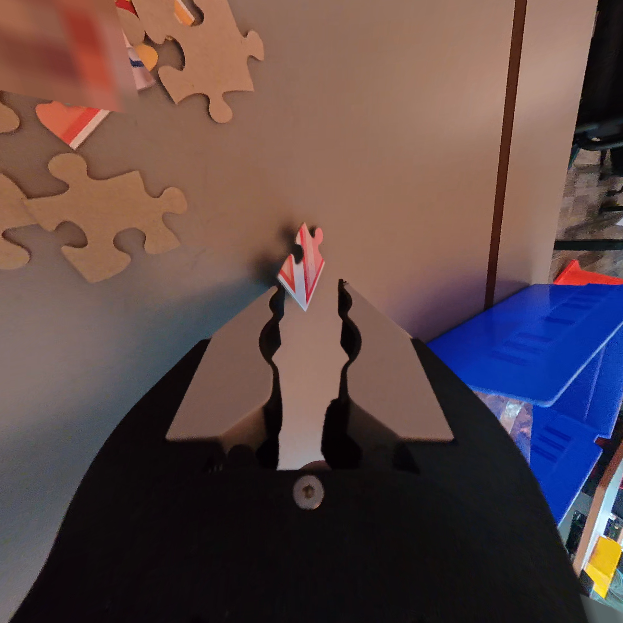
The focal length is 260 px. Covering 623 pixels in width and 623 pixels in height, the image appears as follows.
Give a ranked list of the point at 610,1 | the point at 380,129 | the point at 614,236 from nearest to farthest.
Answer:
the point at 380,129
the point at 610,1
the point at 614,236

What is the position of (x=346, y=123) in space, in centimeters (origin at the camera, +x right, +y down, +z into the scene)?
(2.1, -11.2, 15.5)

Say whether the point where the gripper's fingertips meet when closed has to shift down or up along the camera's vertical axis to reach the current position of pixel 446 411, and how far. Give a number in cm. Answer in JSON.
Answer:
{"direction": "down", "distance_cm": 4.1}

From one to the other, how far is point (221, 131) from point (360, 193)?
0.09m

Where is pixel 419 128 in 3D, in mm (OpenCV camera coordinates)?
(77, -131, 187)

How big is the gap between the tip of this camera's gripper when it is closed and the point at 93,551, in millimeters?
127

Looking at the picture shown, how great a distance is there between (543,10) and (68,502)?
1.618 ft

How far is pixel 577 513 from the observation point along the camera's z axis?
5.110ft

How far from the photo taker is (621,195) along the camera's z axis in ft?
9.46

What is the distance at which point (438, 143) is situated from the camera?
20.0 centimetres

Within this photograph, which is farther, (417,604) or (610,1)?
(610,1)

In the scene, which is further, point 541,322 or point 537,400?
point 541,322

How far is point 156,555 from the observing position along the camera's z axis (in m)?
0.04

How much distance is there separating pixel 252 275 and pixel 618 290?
14.84 inches

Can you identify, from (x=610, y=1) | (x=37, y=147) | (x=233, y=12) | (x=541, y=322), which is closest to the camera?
(x=37, y=147)

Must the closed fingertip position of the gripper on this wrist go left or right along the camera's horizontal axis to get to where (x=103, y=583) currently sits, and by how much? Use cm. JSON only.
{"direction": "left", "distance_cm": 3.2}

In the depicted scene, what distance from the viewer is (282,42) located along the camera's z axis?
0.13 metres

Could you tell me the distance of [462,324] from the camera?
0.895 feet

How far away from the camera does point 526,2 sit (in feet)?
0.72

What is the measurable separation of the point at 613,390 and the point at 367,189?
16.21 inches

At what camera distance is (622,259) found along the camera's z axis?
128.65 inches

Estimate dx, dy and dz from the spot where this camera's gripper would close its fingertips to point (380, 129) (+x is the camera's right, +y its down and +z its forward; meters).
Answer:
(0.044, -0.102, 0.016)

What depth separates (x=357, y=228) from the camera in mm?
176

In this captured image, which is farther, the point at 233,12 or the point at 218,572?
the point at 233,12

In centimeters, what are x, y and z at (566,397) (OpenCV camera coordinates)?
(35.4, 12.0, 36.3)

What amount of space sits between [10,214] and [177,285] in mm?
58

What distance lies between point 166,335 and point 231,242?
5.6 centimetres
